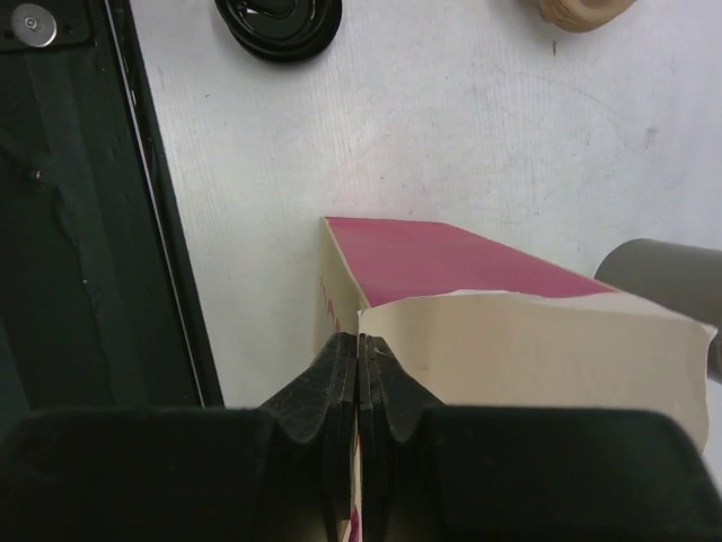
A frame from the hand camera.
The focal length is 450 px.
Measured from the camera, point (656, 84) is 0.413 m away.
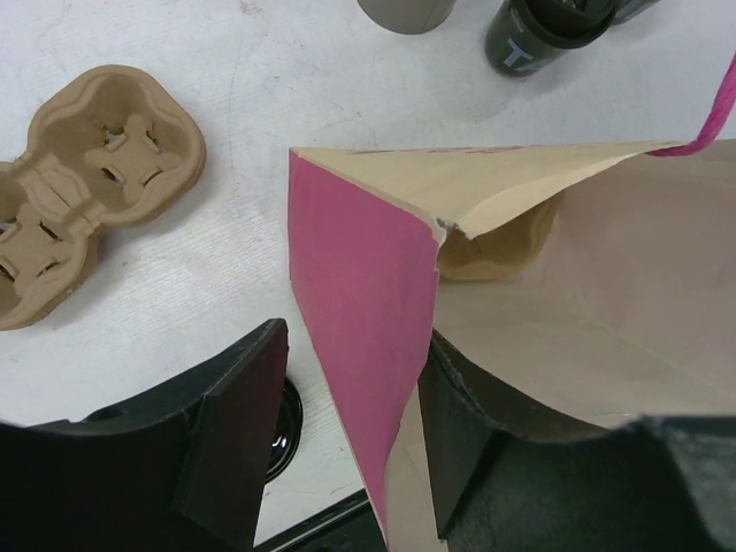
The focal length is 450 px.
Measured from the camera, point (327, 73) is 0.417 m away.
